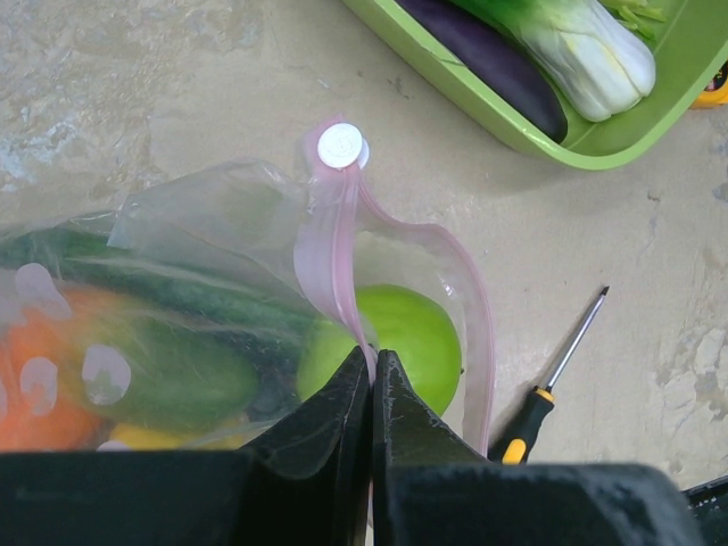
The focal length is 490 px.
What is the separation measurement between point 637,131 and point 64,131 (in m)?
0.364

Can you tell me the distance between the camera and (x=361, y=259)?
344mm

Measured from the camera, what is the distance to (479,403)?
35.8 cm

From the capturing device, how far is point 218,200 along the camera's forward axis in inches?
12.68

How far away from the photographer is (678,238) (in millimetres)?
391

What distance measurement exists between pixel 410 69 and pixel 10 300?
29.6 cm

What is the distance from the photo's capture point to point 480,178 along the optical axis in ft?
1.188

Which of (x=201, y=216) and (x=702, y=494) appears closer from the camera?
(x=201, y=216)

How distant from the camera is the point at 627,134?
1.027 ft

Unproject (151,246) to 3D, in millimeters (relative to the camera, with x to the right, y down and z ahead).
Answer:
(-128, -16, 307)

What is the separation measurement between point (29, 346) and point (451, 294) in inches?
10.13

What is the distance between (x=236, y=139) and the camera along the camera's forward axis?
0.334m

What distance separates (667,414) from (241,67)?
43.0 centimetres

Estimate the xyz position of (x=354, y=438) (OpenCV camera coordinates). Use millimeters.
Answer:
(-1, 27, 81)

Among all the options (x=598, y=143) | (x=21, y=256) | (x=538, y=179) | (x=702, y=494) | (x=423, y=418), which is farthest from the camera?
(x=702, y=494)

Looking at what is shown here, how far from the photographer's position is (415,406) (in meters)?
0.096

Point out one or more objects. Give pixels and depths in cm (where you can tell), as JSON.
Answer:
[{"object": "white slider", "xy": [341, 147]}, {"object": "dark eggplant", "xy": [493, 64], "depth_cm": 31.1}]

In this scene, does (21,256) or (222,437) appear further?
(21,256)
